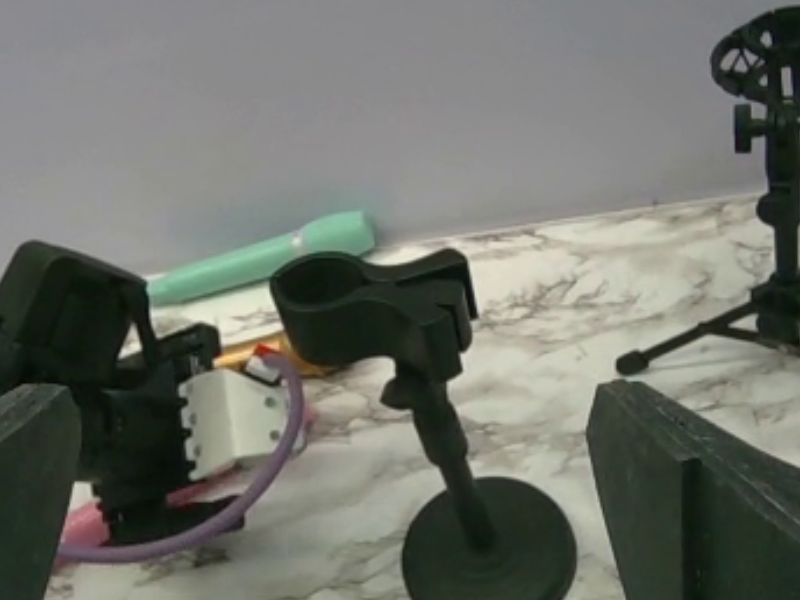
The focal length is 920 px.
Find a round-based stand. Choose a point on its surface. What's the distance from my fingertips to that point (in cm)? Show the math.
Where the fingertips would meet: at (331, 405), depth ~ 14.9 cm
Round-based stand: at (519, 575), depth ~ 54.7 cm
Forward = object depth - fingertip depth = 54.7 - 14.9 = 39.8 cm
Right of the fingertips ~ 9.7 cm
Down from the fingertips ~ 15.5 cm
Straight-line distance = sqrt(forward**2 + right**2 + down**2) = sqrt(39.8**2 + 9.7**2 + 15.5**2) = 43.8 cm
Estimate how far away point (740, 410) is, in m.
0.606
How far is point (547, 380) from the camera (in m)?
0.675
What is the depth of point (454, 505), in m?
0.542
